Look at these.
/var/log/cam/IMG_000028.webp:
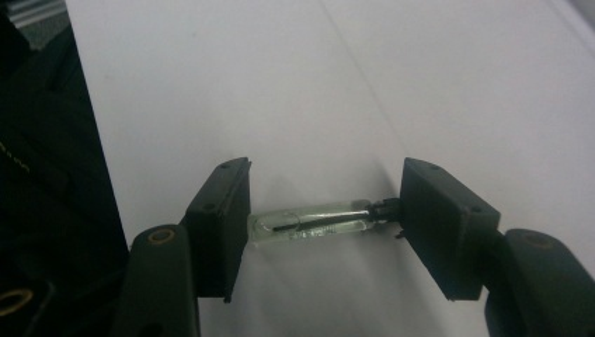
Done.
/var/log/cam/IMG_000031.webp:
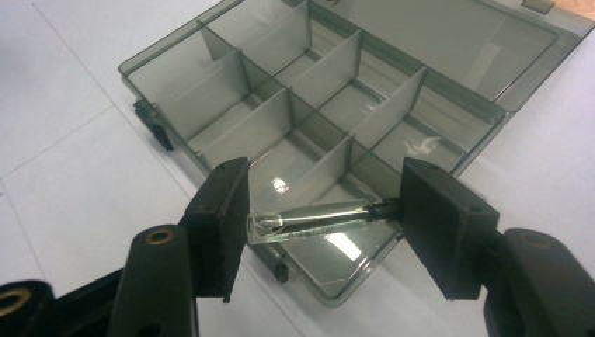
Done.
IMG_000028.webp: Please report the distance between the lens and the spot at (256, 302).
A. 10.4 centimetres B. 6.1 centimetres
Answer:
A. 10.4 centimetres
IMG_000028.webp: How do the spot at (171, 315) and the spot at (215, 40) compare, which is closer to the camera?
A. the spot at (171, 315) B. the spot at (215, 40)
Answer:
A. the spot at (171, 315)
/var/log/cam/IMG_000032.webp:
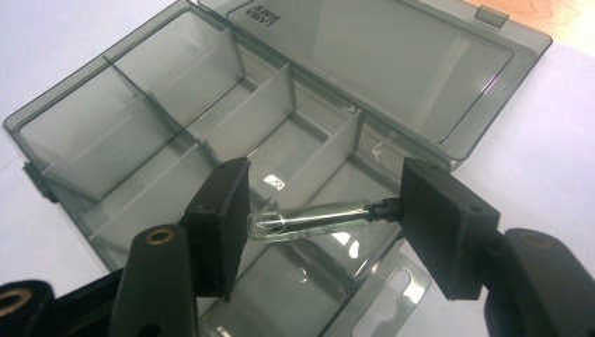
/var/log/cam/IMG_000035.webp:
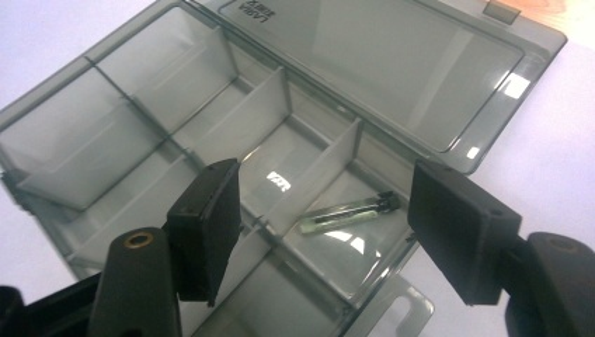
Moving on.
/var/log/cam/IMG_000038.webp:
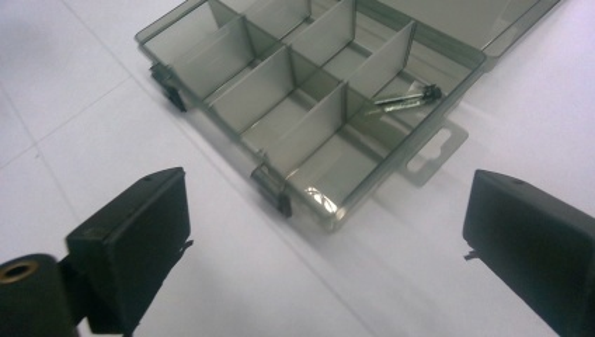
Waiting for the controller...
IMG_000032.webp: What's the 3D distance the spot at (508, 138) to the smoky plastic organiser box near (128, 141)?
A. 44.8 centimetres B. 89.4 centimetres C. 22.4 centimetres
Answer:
C. 22.4 centimetres
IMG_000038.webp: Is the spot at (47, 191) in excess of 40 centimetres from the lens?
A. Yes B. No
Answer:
B. No
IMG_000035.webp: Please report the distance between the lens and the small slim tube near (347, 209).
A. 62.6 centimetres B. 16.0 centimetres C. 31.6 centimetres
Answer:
B. 16.0 centimetres
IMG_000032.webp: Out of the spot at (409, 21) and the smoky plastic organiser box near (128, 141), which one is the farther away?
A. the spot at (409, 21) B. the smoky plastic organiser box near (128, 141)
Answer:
A. the spot at (409, 21)
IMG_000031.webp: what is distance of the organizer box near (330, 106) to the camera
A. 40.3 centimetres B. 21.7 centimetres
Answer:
B. 21.7 centimetres
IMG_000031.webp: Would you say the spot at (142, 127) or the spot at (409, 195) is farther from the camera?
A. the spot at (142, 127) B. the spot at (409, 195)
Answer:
A. the spot at (142, 127)
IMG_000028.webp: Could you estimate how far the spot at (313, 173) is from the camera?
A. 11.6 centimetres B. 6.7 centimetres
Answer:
A. 11.6 centimetres
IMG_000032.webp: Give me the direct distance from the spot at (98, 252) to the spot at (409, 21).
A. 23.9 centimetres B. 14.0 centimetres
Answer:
A. 23.9 centimetres
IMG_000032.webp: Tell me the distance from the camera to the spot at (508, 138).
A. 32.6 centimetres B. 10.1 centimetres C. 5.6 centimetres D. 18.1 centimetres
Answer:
D. 18.1 centimetres
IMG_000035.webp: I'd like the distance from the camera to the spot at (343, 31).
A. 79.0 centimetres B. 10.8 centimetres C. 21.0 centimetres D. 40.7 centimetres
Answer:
C. 21.0 centimetres
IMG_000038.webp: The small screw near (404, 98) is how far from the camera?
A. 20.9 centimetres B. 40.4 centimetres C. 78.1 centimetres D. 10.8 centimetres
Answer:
A. 20.9 centimetres
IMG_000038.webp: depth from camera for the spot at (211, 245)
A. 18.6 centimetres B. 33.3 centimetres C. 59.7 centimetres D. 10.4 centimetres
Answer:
A. 18.6 centimetres
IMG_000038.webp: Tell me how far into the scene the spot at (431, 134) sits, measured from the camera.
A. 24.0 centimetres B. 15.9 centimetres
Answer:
B. 15.9 centimetres
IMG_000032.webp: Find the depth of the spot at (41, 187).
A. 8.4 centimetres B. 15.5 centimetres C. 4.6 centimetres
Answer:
B. 15.5 centimetres
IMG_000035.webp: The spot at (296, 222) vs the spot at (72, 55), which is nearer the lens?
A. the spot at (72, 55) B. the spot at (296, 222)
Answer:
B. the spot at (296, 222)
